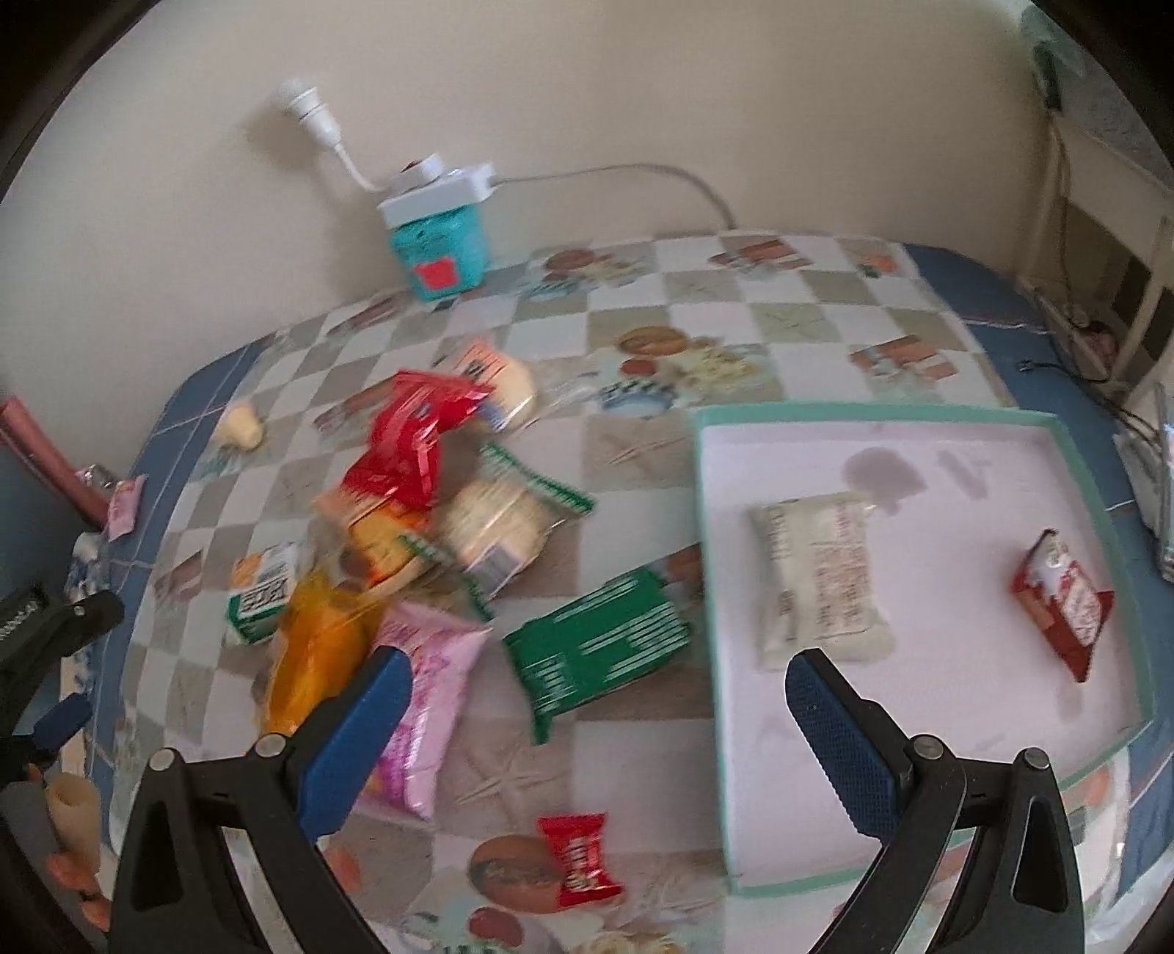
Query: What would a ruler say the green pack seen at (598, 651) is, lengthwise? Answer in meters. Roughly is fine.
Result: ~0.07m
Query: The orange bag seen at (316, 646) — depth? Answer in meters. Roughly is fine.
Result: ~0.18m
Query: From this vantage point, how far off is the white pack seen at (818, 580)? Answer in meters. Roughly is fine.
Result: ~0.18m
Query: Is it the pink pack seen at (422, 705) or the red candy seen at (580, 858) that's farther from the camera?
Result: the pink pack
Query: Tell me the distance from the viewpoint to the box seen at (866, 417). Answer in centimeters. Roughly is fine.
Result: ~23cm
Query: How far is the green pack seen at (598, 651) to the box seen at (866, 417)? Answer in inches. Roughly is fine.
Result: ~8in
